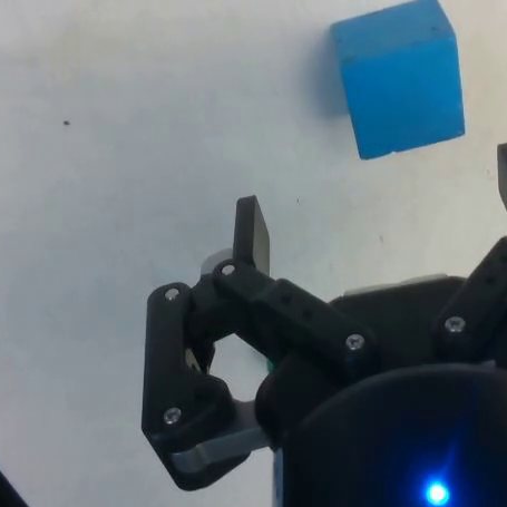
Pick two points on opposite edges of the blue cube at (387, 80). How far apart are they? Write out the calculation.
True span ≈ 4.9 cm
Opposite edges: (344, 91), (458, 64)
Apparent span = sqrt((458 - 344)^2 + (91 - 64)^2) = 117 px
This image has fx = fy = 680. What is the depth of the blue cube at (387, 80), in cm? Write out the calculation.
Depth = focal length * true span / apparent span = 680 * 4.9 / 117 = 28.5 cm
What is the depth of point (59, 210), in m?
0.393
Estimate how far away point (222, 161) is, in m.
0.374
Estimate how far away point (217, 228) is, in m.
0.402
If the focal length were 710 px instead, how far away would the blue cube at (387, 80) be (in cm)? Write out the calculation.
Depth = focal length * true span / apparent span = 710 * 4.9 / 117 = 29.7 cm
